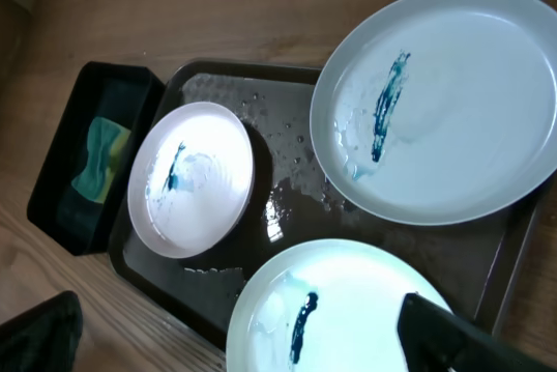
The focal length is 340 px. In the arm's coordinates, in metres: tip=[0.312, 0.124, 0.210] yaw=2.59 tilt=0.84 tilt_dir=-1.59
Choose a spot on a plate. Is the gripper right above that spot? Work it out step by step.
Plate: pixel (313, 324)
Where the gripper would land: (368, 290)
Offset right in the image ≈ -0.048 m
Offset up in the image ≈ -0.028 m
Image right, in the arm's axes = (cos(yaw), sin(yaw)) = (cos(2.59), sin(2.59)) = (-0.852, 0.524)
Image up, in the arm's axes = (-sin(yaw), cos(yaw)) = (-0.524, -0.852)
Move = offset right × image right + offset up × image up = -0.048 × (-0.852, 0.524) + (-0.028) × (-0.524, -0.852) = (0.056, -0.001) m
Goal = tip + move = (0.312, 0.124) + (0.056, -0.001) = (0.368, 0.123) m
Distance to move = √(0.056² + (-0.001)²) = 0.056 m
Lined up (within 0.02 m)? 0.056 ≥ 0.02, so no
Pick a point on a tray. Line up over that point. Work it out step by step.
Tray: pixel (465, 255)
Where the gripper would land: (368, 290)
Offset right in the image ≈ 0.070 m
Offset up in the image ≈ 0.025 m
Image right, in the arm's axes = (cos(yaw), sin(yaw)) = (cos(2.59), sin(2.59)) = (-0.852, 0.524)
Image up, in the arm's axes = (-sin(yaw), cos(yaw)) = (-0.524, -0.852)
Move = offset right × image right + offset up × image up = 0.070 × (-0.852, 0.524) + 0.025 × (-0.524, -0.852) = (-0.073, 0.015) m
Goal = tip + move = (0.312, 0.124) + (-0.073, 0.015) = (0.239, 0.139) m
Distance to move = √((-0.073)² + 0.015²) = 0.075 m
Lined up to begin with (within 0.02 m)? 0.075 ≥ 0.02, so no
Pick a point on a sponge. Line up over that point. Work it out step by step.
Sponge: pixel (109, 135)
Where the gripper would land: (368, 290)
Offset right in the image ≈ -0.321 m
Offset up in the image ≈ 0.199 m
Image right, in the arm's axes = (cos(yaw), sin(yaw)) = (cos(2.59), sin(2.59)) = (-0.852, 0.524)
Image up, in the arm's axes = (-sin(yaw), cos(yaw)) = (-0.524, -0.852)
Move = offset right × image right + offset up × image up = -0.321 × (-0.852, 0.524) + 0.199 × (-0.524, -0.852) = (0.169, -0.338) m
Goal = tip + move = (0.312, 0.124) + (0.169, -0.338) = (0.481, -0.214) m
Distance to move = √(0.169² + (-0.338)²) = 0.378 m
Lined up to begin with (within 0.02 m)? 0.378 ≥ 0.02, so no
